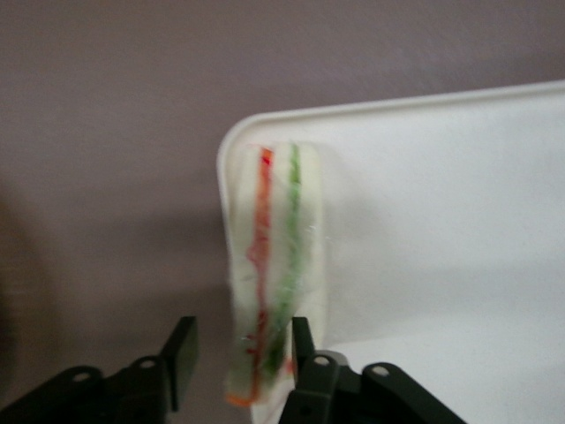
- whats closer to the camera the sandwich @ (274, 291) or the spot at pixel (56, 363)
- the sandwich @ (274, 291)
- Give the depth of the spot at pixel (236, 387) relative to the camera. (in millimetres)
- approx. 174 mm
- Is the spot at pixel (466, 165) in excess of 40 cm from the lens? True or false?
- false
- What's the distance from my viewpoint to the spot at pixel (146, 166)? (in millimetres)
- approx. 250 mm
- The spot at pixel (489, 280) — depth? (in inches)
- approx. 9.4 in
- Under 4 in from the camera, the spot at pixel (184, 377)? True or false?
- false
